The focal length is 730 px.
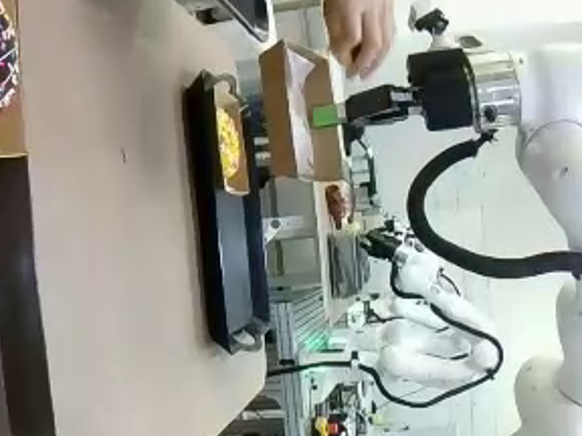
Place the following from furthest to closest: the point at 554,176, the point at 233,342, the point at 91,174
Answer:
1. the point at 233,342
2. the point at 554,176
3. the point at 91,174

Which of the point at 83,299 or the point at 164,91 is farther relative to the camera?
the point at 164,91

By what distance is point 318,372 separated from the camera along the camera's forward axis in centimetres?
274.9

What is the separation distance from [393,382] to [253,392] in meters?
1.929

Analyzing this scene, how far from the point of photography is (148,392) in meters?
0.712

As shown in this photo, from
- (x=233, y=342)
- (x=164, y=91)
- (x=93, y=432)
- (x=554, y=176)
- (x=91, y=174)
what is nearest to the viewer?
(x=93, y=432)

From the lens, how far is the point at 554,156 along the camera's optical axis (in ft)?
2.443

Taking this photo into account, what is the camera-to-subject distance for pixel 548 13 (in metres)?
4.508

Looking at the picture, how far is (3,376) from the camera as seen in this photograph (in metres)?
0.454

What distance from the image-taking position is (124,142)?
0.726 metres

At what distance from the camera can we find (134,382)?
0.684 meters

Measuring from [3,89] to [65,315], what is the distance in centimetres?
21.1

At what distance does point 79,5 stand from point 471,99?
1.339ft

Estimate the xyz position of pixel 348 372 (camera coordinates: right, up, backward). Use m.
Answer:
(0.247, -0.638, -2.999)

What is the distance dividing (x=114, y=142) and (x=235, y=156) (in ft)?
1.163

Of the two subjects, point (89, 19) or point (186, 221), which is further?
point (186, 221)

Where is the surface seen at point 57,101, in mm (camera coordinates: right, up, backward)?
(-192, 101, -588)

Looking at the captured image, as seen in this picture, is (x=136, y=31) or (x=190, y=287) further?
(x=190, y=287)

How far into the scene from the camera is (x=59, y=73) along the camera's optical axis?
1.969 feet

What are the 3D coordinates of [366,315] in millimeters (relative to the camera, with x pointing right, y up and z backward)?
(331, -417, -3132)

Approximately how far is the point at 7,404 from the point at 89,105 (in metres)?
0.303

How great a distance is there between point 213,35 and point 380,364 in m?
2.110

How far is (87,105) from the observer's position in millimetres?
651
